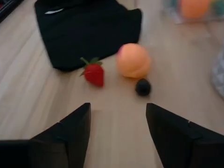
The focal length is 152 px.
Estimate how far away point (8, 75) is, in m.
0.280
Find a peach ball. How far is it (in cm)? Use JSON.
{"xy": [133, 60], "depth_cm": 20.8}
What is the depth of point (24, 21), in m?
0.429
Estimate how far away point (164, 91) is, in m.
0.216
